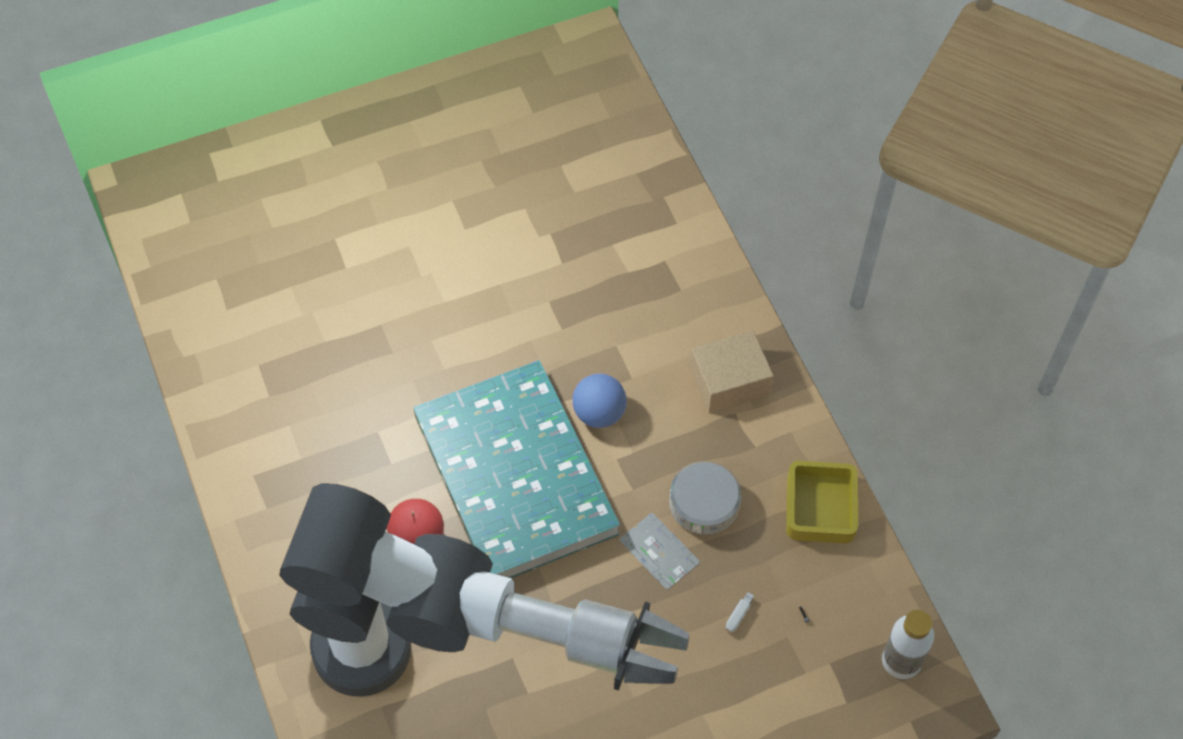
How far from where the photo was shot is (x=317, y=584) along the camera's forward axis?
5.922 ft

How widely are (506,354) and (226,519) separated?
40.2 cm

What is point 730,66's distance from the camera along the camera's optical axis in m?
3.697

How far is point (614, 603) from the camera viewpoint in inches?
83.67

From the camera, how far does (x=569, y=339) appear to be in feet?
7.552

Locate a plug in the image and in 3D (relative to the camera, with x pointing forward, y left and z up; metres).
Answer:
[738, 613], at (2.107, -0.171, -0.284)

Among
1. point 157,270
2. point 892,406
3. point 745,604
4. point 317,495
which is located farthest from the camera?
point 892,406

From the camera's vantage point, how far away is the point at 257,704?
9.926 ft

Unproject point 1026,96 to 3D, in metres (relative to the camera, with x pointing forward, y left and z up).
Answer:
(3.085, -0.740, 0.465)

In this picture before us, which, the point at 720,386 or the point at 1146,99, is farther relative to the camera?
the point at 1146,99

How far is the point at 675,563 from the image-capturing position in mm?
2150

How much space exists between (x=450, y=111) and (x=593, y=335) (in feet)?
1.333

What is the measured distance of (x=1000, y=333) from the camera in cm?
338.8

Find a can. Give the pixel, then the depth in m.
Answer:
(704, 497), 2.155 m

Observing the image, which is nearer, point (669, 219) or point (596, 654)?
point (596, 654)

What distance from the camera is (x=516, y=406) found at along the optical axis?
222.0 cm

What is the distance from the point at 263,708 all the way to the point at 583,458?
109.4 centimetres

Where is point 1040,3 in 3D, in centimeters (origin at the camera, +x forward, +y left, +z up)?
(378.5, -93.7, 76.5)

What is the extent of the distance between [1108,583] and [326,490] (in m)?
1.779
